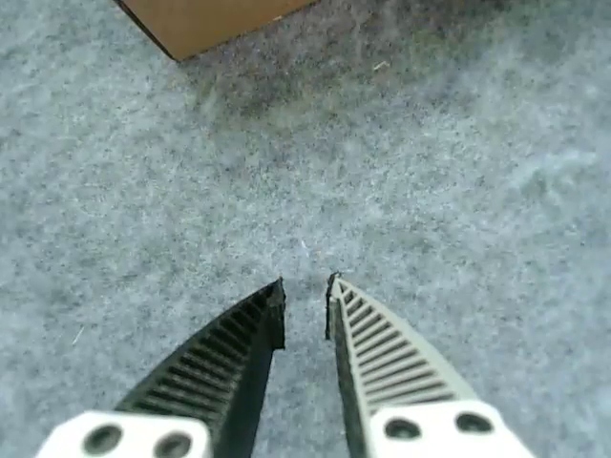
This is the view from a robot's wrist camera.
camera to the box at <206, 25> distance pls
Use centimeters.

13.9 cm

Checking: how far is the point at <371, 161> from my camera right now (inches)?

5.5 in

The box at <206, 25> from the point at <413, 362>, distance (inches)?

4.7 in

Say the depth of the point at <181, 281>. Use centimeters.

14.4 cm

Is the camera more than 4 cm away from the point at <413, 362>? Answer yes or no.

Yes

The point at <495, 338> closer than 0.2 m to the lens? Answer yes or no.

Yes

